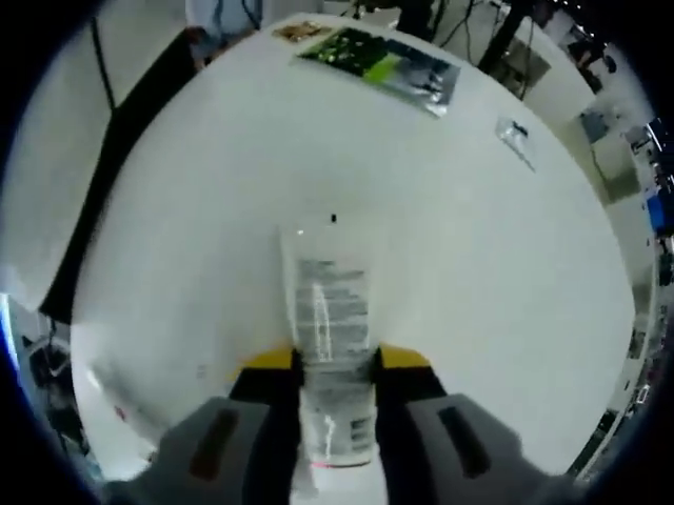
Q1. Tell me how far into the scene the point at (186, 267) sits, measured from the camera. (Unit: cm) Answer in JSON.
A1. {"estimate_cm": 12.8}

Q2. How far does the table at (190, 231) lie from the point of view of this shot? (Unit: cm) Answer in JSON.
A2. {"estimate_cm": 13.2}

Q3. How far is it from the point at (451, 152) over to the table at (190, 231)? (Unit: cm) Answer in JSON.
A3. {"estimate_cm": 20.7}

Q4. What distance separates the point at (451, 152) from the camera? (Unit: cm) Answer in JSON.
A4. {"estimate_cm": 14.7}

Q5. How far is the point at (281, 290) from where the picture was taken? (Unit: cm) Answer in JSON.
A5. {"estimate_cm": 12.8}

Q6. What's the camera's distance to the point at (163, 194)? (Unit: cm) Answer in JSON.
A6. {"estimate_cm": 13.6}

